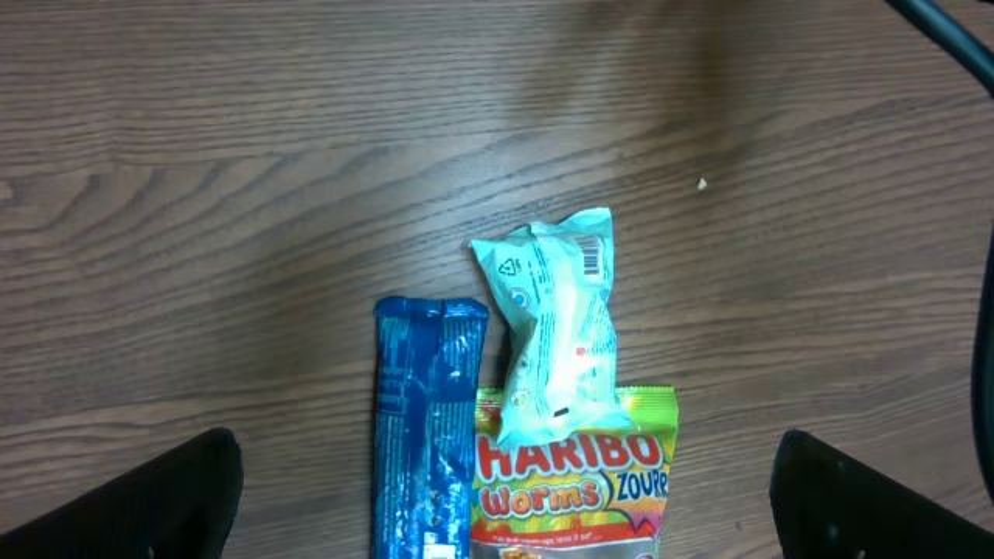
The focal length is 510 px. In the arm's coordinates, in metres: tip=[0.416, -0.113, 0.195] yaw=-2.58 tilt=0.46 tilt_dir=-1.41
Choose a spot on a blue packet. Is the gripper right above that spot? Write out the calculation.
Blue packet: pixel (432, 328)
Going straight down, the gripper lands at: (434, 332)
Gap right in the picture ≈ -0.001 m
Gap up in the picture ≈ 0.002 m
Picture right, in the arm's axes = (cos(yaw), sin(yaw)) = (cos(-2.58), sin(-2.58)) = (-0.846, -0.533)
Picture up, in the arm's axes = (-sin(yaw), cos(yaw)) = (0.533, -0.846)
Move = gap right * picture right + gap up * picture up = -0.001 * (-0.846, -0.533) + 0.002 * (0.533, -0.846) = (0.002, -0.001) m
New position = tip + move = (0.416, -0.113) + (0.002, -0.001) = (0.418, -0.114) m
Distance to move = sqrt(0.002^2 + (-0.001)^2) = 0.002 m
Lined up (within 0.02 m)? 0.002 < 0.02, so yes
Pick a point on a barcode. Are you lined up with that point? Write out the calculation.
Barcode: pixel (587, 243)
Going straight down, the gripper lands at: (434, 332)
Gap right in the picture ≈ 0.082 m
Gap up in the picture ≈ 0.049 m
Picture right, in the arm's axes = (cos(yaw), sin(yaw)) = (cos(-2.58), sin(-2.58)) = (-0.846, -0.533)
Picture up, in the arm's axes = (-sin(yaw), cos(yaw)) = (0.533, -0.846)
Move = gap right * picture right + gap up * picture up = 0.082 * (-0.846, -0.533) + 0.049 * (0.533, -0.846) = (-0.043, -0.085) m
New position = tip + move = (0.416, -0.113) + (-0.043, -0.085) = (0.373, -0.198) m
Distance to move = sqrt((-0.043)^2 + (-0.085)^2) = 0.095 m
Lined up (within 0.02 m)? 0.095 >= 0.02, so no
